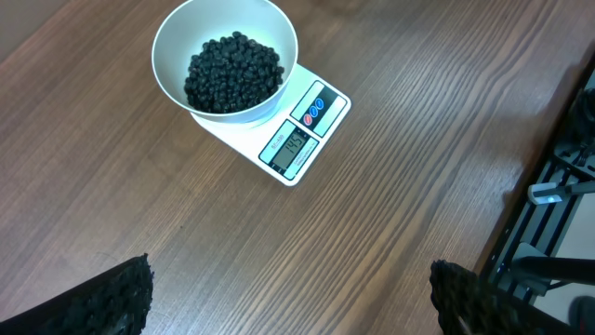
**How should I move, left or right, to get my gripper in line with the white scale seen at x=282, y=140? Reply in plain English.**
Going by the photo, left.

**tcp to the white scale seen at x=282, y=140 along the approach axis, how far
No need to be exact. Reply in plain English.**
12 in from the fingertips.

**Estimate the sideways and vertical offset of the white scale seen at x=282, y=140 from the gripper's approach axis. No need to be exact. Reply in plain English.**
Shift 1 in left and 3 in down.

